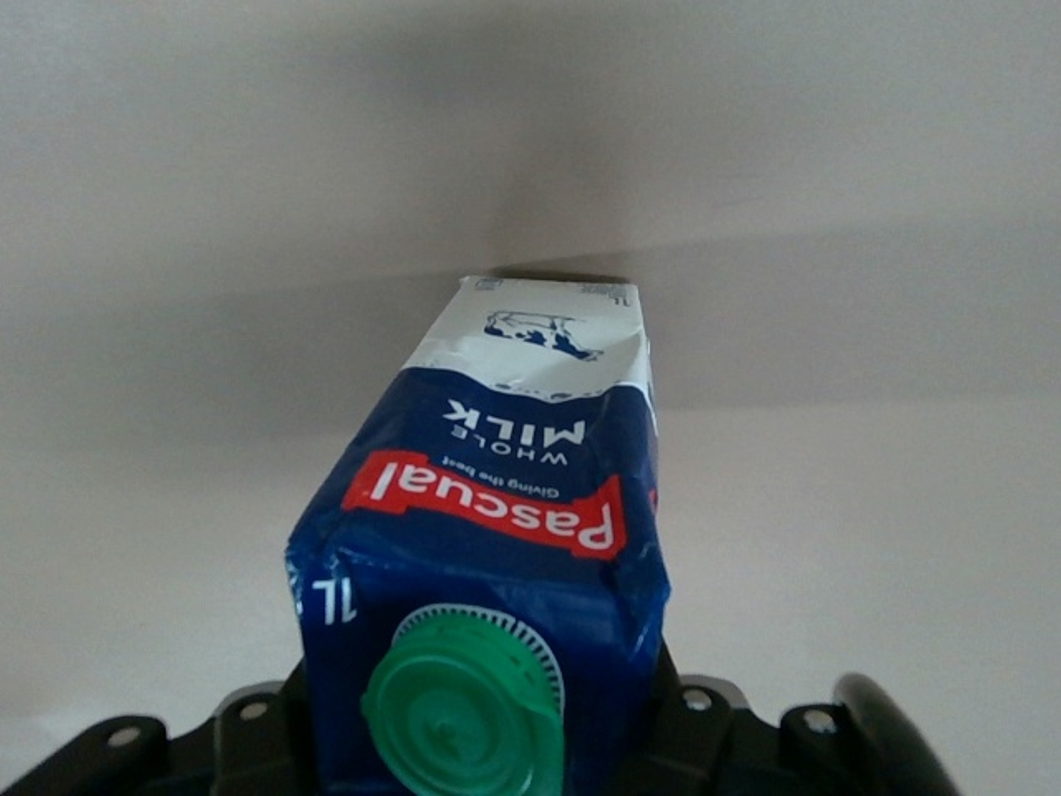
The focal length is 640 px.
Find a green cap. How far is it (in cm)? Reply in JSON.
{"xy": [465, 707], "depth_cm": 9.9}
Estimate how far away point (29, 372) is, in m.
0.35
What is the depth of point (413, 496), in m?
0.12
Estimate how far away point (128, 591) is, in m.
0.46
